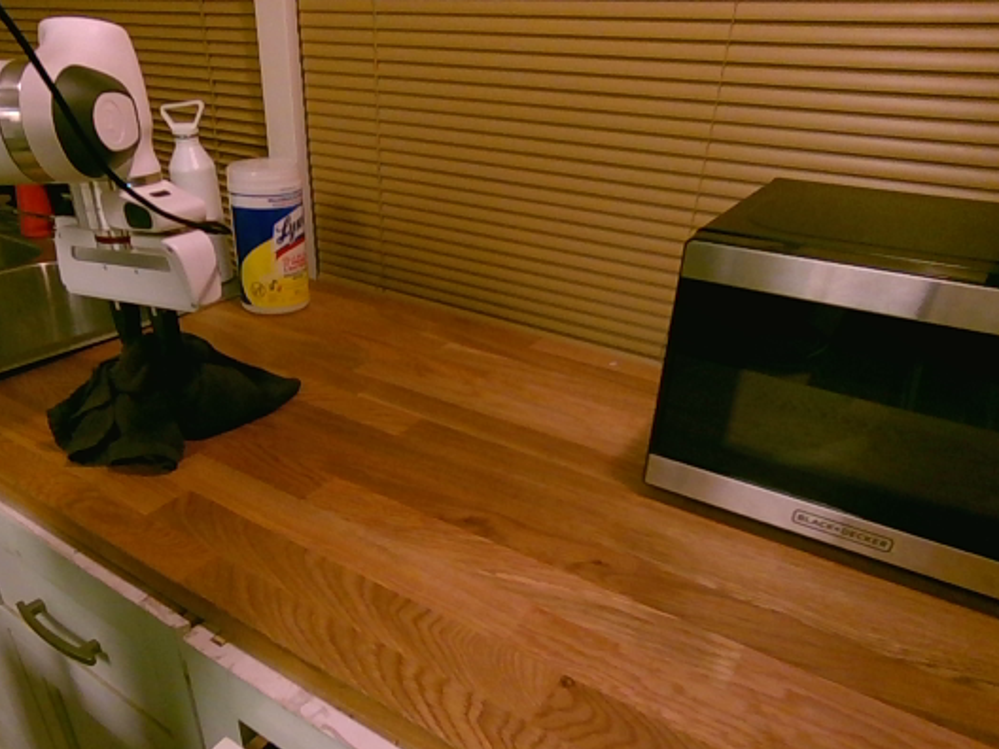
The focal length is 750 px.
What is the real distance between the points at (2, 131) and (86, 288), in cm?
22.3
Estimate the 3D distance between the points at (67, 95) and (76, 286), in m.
0.259
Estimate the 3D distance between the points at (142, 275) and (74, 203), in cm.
8.7
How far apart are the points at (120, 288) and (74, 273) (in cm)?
6.7
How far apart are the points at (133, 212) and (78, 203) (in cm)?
6.1
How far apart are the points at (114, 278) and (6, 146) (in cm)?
18.4
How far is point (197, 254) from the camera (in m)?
0.716
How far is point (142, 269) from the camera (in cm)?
74.0
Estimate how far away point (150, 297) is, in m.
0.752
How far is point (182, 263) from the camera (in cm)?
70.4
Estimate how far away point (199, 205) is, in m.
0.721
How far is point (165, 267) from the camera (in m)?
0.723
